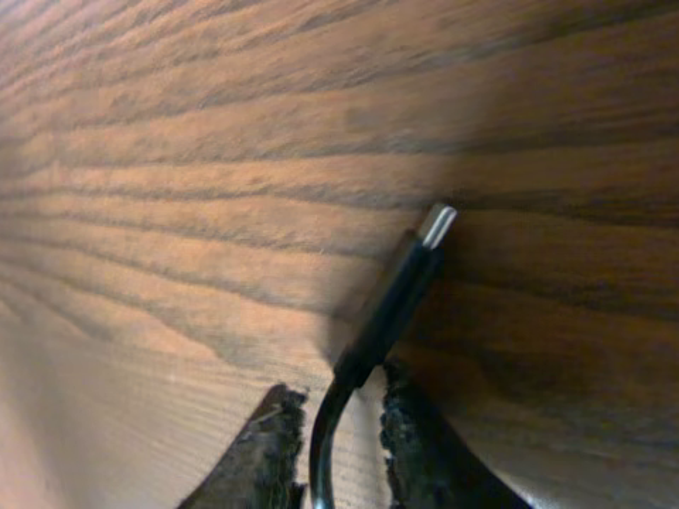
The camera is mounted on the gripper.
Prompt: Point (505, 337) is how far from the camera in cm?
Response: The range from the camera to point (505, 337) is 8.0 cm.

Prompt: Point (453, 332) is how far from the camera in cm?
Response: The range from the camera to point (453, 332) is 8.6 cm.

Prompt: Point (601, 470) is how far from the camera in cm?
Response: The range from the camera to point (601, 470) is 7.6 cm.

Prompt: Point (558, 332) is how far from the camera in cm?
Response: The range from the camera to point (558, 332) is 7.5 cm.

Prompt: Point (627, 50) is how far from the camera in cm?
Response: The range from the camera to point (627, 50) is 6.0 cm.

